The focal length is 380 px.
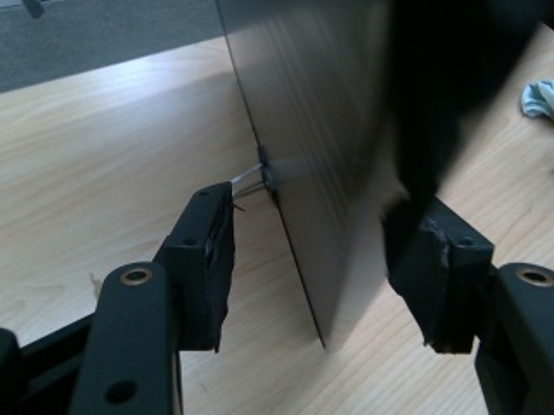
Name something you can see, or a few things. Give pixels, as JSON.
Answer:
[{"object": "thin wire fitting", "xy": [251, 177]}]

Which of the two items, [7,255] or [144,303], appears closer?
[144,303]

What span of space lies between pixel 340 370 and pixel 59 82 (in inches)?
13.90

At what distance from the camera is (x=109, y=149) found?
1.061 ft

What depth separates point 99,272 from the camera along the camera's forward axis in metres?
0.270

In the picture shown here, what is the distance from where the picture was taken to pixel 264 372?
0.261 meters

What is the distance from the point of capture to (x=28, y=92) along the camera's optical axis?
336mm

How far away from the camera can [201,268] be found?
0.075 metres

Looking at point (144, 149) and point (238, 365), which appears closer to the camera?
point (238, 365)

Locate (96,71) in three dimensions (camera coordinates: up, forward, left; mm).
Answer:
(133, 364, 177)

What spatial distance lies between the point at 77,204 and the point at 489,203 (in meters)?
0.383

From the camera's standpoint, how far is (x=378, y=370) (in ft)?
0.911

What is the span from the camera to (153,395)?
48 millimetres

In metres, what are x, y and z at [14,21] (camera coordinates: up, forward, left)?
(0.619, 1.227, 0.871)

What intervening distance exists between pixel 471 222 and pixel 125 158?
327 mm

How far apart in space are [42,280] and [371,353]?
0.798 ft

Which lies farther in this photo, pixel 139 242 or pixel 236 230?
pixel 236 230

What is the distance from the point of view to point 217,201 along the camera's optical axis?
0.309 feet
